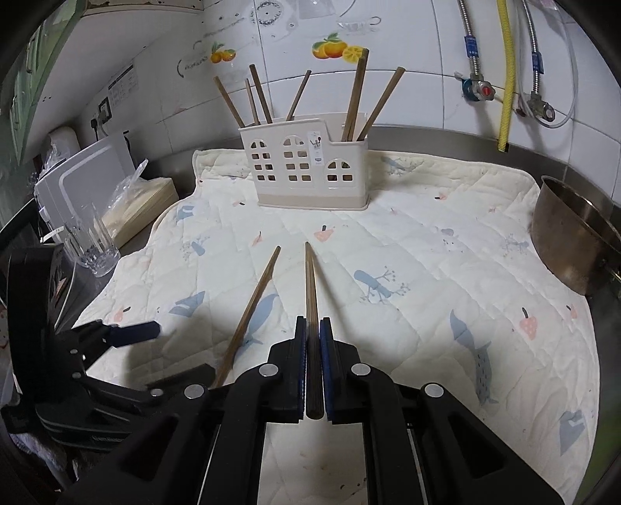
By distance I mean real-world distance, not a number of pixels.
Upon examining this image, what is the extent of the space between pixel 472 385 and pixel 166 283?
35.6 centimetres

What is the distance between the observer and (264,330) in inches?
8.21

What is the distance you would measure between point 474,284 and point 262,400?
239 millimetres

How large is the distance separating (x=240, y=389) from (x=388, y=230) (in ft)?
0.919

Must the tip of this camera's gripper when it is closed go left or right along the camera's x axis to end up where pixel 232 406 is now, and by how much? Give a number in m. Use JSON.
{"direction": "left", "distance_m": 0.024}

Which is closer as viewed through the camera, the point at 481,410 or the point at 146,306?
the point at 481,410

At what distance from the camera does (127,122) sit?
0.484 metres

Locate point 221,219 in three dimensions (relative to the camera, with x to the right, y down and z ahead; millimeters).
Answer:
(-155, -78, 391)

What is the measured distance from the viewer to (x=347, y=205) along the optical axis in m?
0.352

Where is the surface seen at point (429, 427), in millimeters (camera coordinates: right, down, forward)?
(34, 47, 50)

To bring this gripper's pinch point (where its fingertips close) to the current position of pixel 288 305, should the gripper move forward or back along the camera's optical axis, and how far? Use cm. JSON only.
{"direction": "forward", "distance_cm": 10.0}

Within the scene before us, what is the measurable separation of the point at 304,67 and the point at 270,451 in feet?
1.760

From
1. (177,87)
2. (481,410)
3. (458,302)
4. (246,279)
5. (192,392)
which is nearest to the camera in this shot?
(192,392)

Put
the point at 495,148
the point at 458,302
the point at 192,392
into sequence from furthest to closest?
the point at 495,148, the point at 458,302, the point at 192,392

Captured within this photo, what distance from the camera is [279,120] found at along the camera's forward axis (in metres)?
0.340

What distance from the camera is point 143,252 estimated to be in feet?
1.127

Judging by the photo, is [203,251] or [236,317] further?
[203,251]

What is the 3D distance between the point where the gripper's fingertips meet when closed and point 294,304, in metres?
0.101

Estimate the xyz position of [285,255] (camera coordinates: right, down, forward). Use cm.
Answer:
(-3.0, -1.1, 29.0)

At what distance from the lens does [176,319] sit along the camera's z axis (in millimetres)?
230

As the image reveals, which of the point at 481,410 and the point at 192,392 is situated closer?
the point at 192,392

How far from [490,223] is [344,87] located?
0.340 m

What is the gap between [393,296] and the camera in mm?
219

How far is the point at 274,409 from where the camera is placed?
0.209 feet

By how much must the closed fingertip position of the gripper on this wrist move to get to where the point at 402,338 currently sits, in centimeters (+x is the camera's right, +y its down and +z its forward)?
(7.6, 2.6, 5.2)

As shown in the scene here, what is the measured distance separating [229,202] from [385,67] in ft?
1.280

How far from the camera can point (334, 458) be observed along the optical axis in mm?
118
